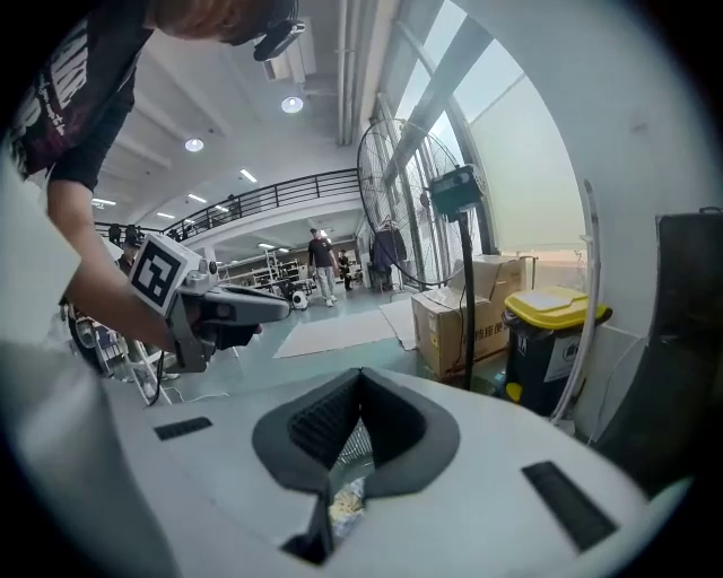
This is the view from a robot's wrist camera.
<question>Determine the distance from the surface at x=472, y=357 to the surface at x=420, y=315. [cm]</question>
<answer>49.9 centimeters</answer>
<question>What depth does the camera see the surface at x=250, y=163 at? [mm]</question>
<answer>Estimated at 4050 millimeters.</answer>
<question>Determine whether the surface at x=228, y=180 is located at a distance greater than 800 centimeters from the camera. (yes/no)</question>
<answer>no</answer>
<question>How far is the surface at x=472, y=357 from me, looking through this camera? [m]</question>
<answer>Looks like 0.674 meters.</answer>
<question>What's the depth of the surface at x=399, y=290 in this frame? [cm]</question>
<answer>The depth is 365.8 centimeters.</answer>
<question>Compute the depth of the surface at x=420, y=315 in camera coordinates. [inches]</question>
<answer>Around 45.2 inches.</answer>
